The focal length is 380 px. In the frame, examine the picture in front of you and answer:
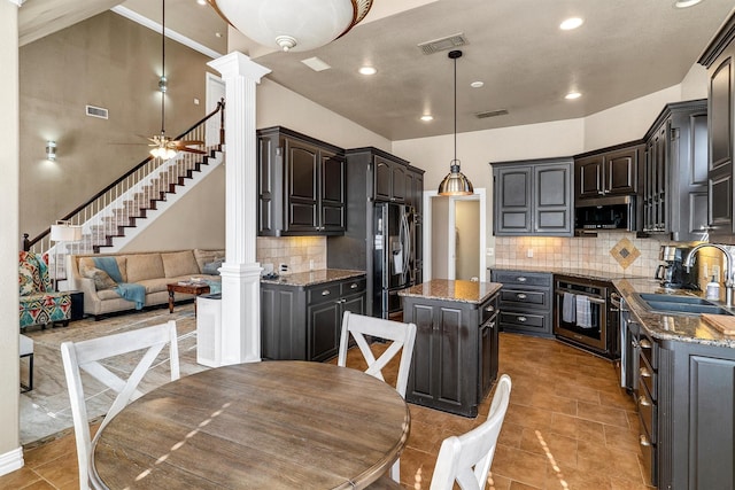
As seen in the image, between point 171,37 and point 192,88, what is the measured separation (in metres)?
1.10

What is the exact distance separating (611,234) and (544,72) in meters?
2.40

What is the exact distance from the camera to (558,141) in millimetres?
5523

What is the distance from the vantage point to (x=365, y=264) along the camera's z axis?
15.5 ft

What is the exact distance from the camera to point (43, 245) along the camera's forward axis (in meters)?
6.59

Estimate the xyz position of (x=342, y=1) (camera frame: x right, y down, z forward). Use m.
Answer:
(-0.08, -0.78, 1.22)

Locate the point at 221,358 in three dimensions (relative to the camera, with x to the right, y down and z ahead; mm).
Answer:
(-1412, 1096, 3695)

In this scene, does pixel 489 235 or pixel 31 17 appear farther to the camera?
pixel 489 235

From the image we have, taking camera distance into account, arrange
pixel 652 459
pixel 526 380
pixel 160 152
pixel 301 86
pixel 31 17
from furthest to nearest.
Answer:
pixel 160 152 > pixel 301 86 > pixel 526 380 > pixel 31 17 > pixel 652 459

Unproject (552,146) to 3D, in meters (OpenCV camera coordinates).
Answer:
(2.69, -1.43, 5.57)

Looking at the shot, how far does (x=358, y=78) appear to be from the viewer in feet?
13.3

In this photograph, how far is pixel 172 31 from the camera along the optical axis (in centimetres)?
800

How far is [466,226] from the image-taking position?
8312 mm

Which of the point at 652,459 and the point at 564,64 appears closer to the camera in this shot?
the point at 652,459

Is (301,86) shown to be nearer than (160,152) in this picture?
Yes

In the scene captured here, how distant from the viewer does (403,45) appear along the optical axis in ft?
10.8

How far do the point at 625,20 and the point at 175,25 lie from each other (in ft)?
24.2

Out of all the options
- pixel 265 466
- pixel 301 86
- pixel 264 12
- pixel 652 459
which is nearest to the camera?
pixel 265 466

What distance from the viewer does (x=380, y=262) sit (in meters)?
4.79

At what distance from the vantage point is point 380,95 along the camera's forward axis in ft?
15.0

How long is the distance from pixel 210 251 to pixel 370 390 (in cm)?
787

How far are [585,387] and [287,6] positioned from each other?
382cm

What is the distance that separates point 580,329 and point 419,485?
10.8 ft
